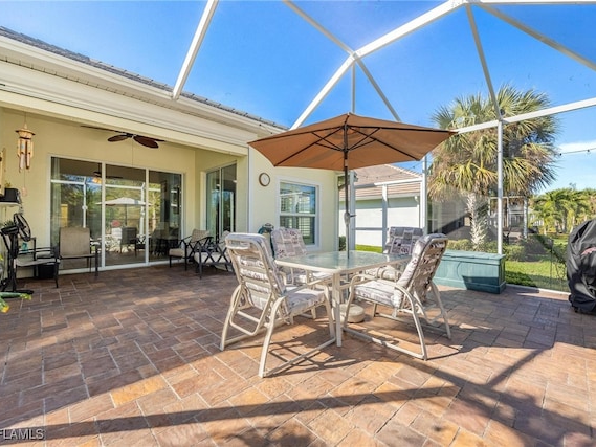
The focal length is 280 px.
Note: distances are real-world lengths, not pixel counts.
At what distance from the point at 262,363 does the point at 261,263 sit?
0.78m

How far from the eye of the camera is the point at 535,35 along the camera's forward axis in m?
3.51

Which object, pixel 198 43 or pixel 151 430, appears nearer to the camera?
pixel 151 430

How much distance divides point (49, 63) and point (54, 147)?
9.49ft

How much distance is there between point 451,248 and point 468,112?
102 inches

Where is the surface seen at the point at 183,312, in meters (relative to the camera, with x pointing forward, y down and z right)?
(3.69, 1.14, -1.45)

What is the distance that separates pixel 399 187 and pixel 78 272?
723 centimetres

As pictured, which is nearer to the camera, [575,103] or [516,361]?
[516,361]

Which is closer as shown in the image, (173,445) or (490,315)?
(173,445)

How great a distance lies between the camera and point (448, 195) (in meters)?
5.53

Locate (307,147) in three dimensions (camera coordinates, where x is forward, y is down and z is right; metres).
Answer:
(3.55, -0.95, 0.12)

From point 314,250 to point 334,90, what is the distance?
4.04 meters

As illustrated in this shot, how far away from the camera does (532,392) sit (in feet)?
6.48

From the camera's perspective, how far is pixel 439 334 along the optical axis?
9.77 feet

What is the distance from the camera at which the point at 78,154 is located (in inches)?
244

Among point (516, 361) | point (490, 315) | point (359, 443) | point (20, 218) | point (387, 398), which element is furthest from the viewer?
point (20, 218)

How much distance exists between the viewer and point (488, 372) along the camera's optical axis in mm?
2234

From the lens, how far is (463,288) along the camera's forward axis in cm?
484

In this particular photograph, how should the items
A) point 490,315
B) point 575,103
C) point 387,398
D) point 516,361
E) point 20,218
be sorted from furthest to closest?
point 20,218, point 575,103, point 490,315, point 516,361, point 387,398

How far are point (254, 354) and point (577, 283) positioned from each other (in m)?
4.26

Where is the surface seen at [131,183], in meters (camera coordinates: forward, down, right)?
(7.00, -0.96, -4.01)

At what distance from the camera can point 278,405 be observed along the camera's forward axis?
1886 mm

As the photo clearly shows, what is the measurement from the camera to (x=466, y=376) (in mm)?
2182
